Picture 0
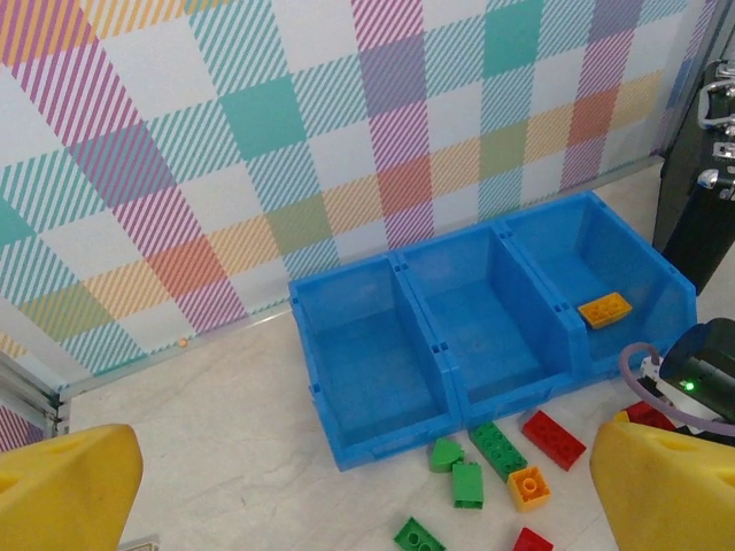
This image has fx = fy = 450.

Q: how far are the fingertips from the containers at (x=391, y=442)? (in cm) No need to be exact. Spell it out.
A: Forty-five centimetres
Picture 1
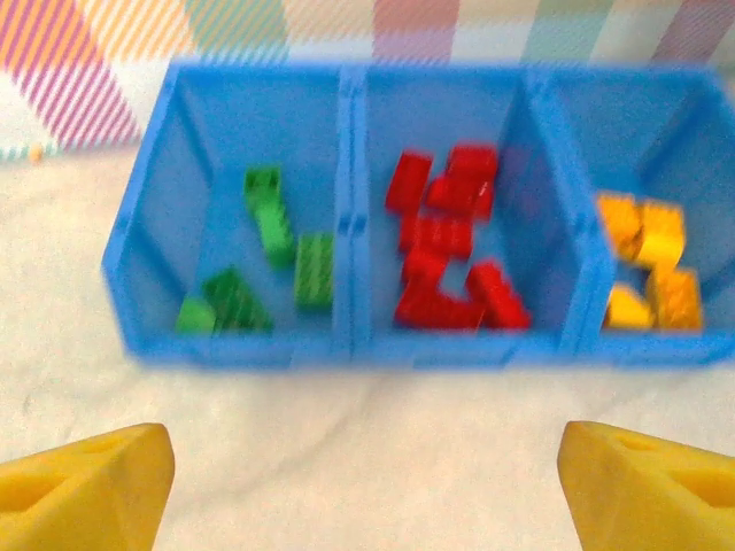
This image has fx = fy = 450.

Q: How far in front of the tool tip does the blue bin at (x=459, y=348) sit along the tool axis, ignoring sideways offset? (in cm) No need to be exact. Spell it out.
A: Nineteen centimetres
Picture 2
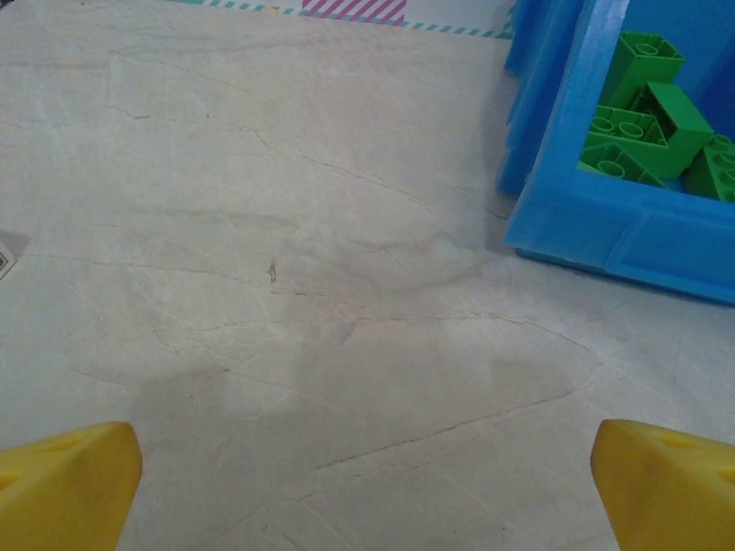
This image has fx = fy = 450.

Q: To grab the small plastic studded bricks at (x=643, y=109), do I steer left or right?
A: Right
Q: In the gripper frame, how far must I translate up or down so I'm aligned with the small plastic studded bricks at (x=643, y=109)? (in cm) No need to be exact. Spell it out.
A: Five centimetres up
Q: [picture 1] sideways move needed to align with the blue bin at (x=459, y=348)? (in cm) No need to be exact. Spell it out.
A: Seven centimetres right
